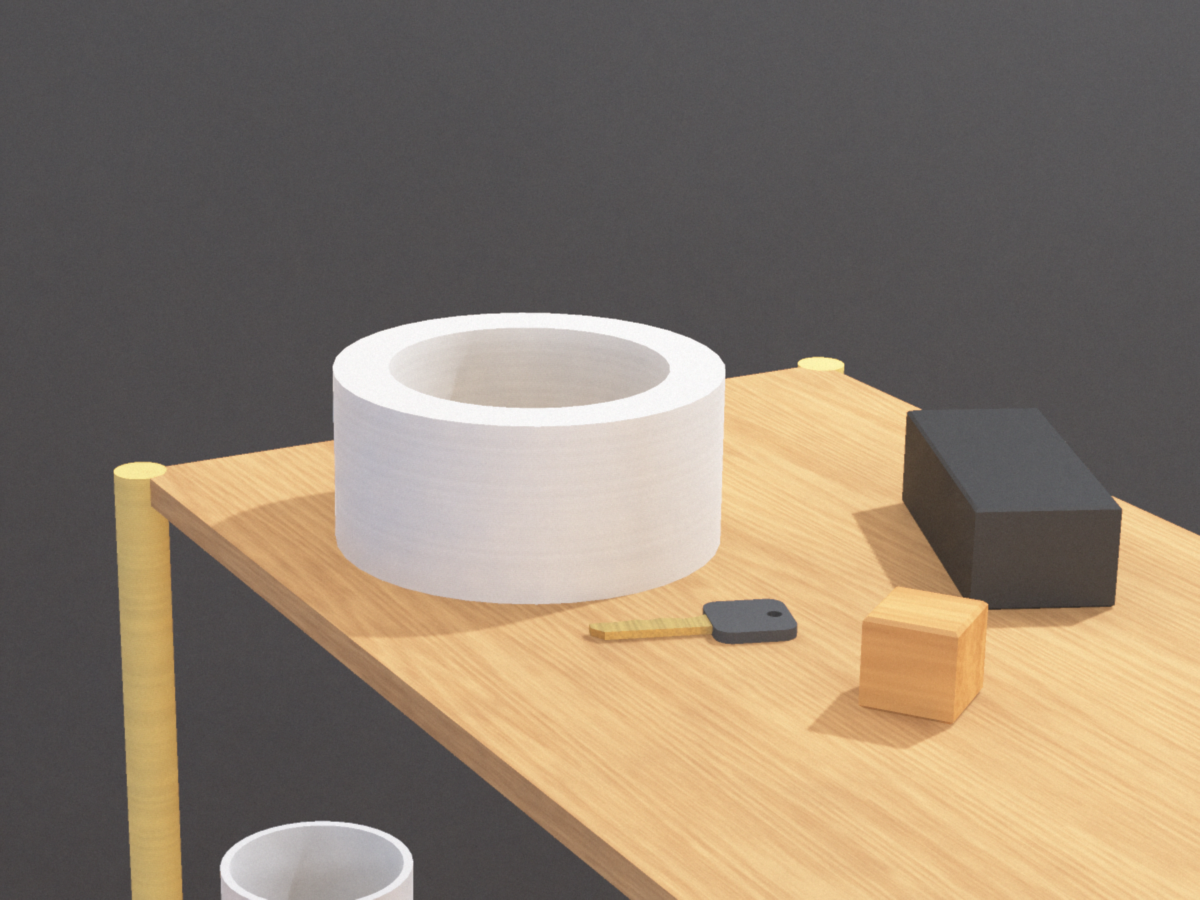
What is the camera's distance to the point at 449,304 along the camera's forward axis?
4.220 feet

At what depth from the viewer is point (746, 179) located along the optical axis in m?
1.270

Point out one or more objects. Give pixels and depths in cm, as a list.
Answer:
- box (1011, 509): 69.9 cm
- block (923, 654): 63.6 cm

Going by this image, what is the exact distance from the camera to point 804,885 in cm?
56.2

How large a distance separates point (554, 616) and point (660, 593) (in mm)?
32

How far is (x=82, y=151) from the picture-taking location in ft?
4.133

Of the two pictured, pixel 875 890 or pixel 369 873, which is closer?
pixel 875 890

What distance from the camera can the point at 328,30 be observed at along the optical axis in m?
1.244

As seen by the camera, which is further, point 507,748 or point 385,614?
point 385,614

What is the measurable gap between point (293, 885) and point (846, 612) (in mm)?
351

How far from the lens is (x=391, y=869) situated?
97.4cm

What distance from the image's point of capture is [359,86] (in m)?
1.253

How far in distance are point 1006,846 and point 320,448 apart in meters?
0.308

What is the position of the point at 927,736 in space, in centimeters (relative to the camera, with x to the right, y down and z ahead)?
(7.5, 6.6, 63.2)

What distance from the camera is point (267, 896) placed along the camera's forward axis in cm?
98.2

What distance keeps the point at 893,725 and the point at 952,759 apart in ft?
0.071

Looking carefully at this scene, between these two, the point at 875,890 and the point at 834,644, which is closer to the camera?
the point at 875,890

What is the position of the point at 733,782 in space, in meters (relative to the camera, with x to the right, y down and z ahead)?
(0.029, 0.073, 0.607)
